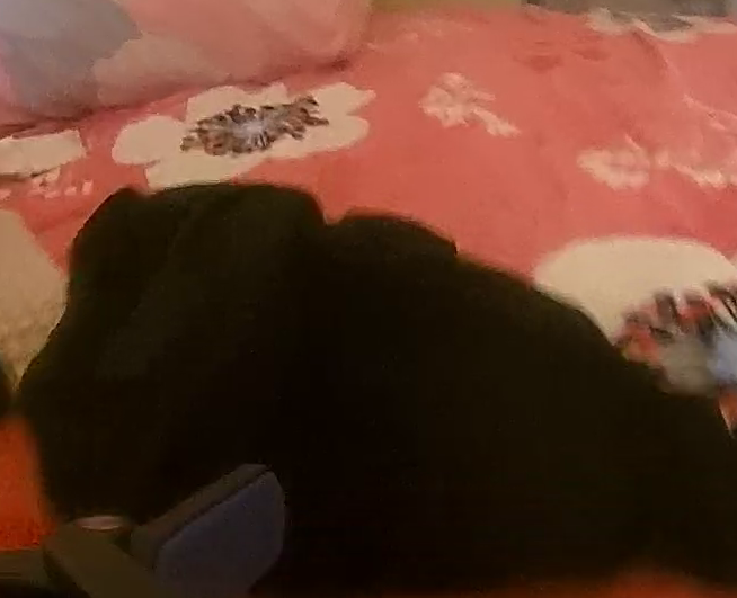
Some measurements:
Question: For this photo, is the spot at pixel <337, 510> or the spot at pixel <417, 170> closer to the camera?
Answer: The spot at pixel <337, 510> is closer to the camera.

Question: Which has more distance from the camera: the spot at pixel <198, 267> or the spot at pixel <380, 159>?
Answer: It would be the spot at pixel <380, 159>.

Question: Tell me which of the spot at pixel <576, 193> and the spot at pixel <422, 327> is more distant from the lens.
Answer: The farther one is the spot at pixel <576, 193>.

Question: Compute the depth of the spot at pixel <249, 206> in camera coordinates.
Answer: It's 28.7 cm away.

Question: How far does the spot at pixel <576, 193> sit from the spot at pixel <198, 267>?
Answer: Roughly 28.6 cm in a straight line.

